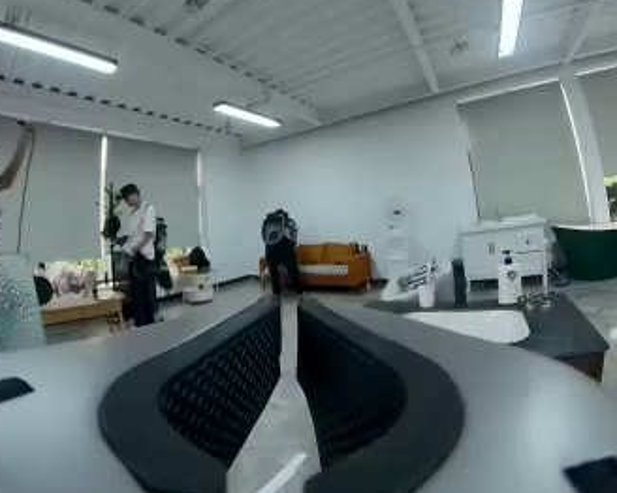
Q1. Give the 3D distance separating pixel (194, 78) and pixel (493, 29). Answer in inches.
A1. That's roughly 135.3 inches.

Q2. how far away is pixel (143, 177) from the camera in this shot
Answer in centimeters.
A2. Its depth is about 388.8 centimeters.

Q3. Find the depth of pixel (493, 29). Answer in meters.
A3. Around 2.146 meters.

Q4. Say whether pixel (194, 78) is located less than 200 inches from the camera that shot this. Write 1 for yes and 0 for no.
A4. 1

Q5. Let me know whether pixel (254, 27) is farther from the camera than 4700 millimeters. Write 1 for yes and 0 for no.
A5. 0

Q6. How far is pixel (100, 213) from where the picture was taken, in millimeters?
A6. Roughly 3435 millimeters.

